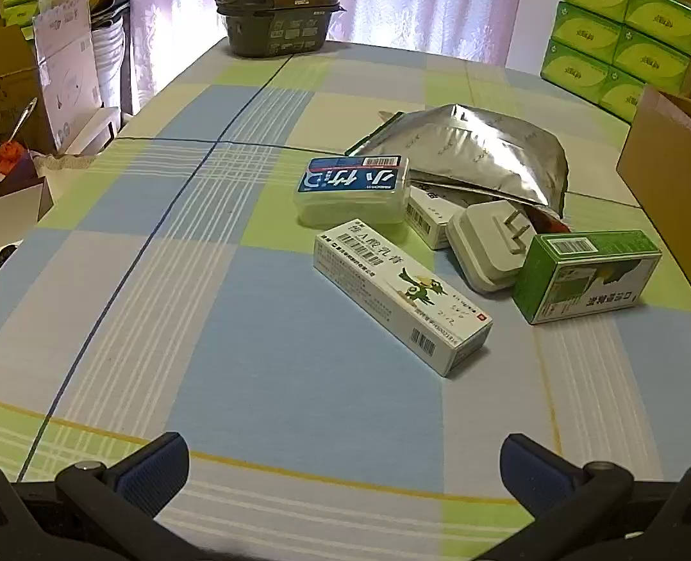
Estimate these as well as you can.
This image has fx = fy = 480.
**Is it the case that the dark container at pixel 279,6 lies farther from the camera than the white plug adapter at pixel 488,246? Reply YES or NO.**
YES

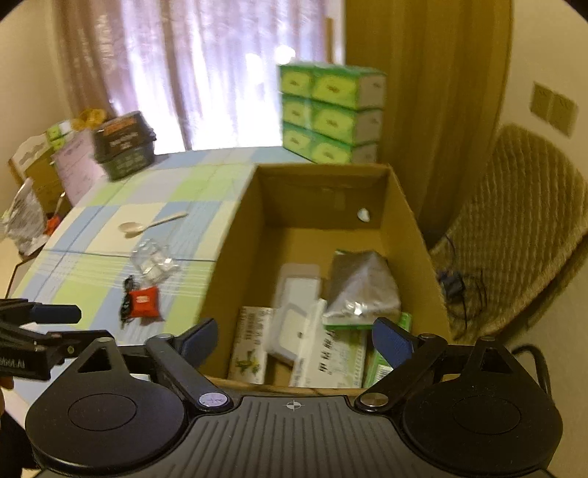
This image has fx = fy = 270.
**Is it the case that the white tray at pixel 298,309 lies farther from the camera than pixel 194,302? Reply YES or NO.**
NO

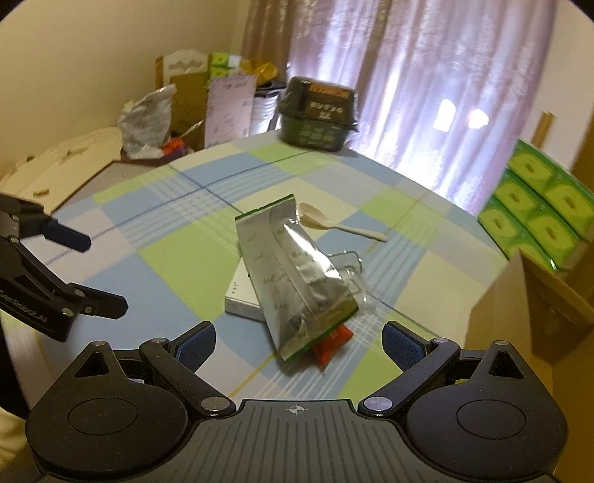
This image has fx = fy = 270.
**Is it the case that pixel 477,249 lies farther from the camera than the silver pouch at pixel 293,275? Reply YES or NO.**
YES

